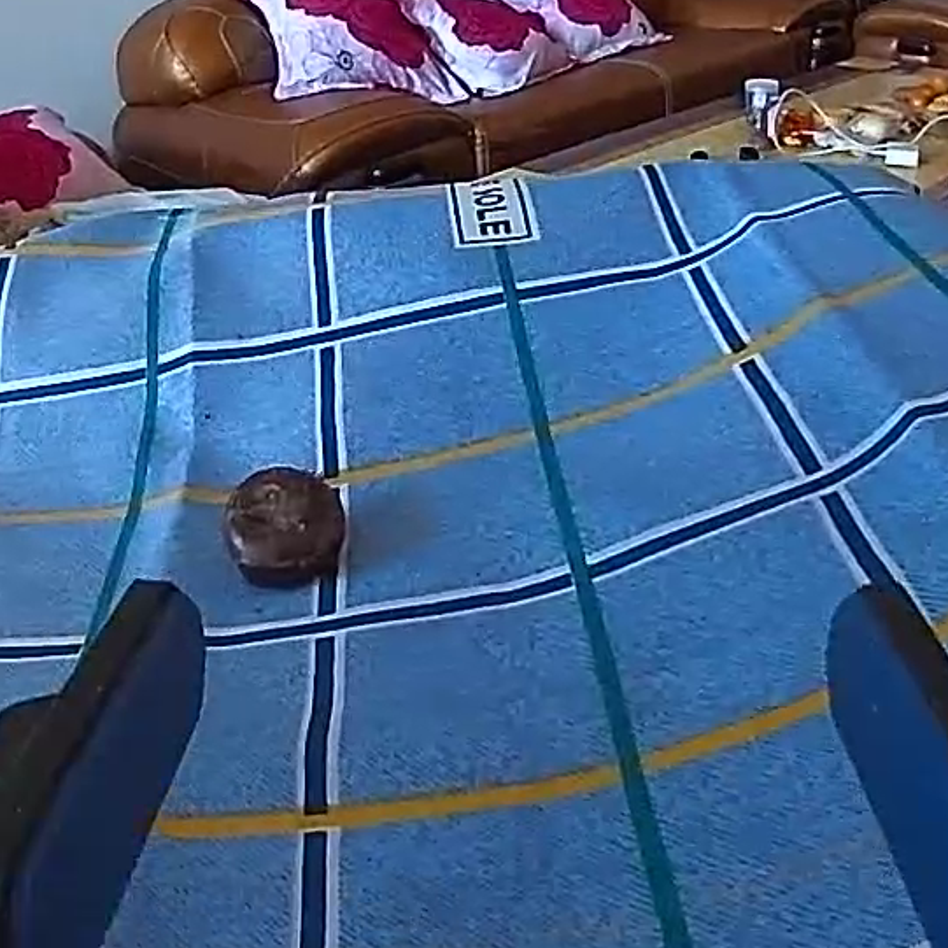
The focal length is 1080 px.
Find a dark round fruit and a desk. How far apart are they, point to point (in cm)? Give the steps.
Dark round fruit: at (284, 524), depth ~ 33.2 cm
Desk: at (673, 510), depth ~ 32.8 cm
Difference in the image plane ~ 12.2 cm
Depth difference = 33.2 - 32.8 = 0.4 cm
Straight-line distance = sqrt(difference in the image plane**2 + depth difference**2) = sqrt(12.2**2 + 0.4**2) = 12.2 cm
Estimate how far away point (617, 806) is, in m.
0.24
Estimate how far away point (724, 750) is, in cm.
24.6
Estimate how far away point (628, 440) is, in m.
0.37
